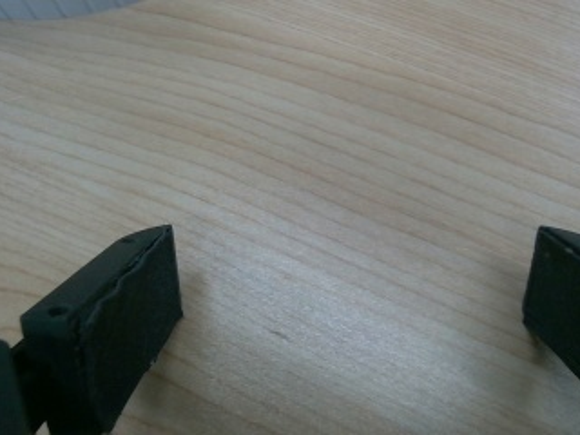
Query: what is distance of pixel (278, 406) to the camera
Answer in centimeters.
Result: 8.9 centimeters.
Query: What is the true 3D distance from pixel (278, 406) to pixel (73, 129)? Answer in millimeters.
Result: 103 millimeters.
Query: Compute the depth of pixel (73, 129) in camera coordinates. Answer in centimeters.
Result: 12.8 centimeters.
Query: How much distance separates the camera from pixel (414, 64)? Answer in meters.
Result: 0.132 meters.
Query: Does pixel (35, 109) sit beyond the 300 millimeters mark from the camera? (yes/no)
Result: No.
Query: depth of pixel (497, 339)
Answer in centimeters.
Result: 9.1 centimeters.
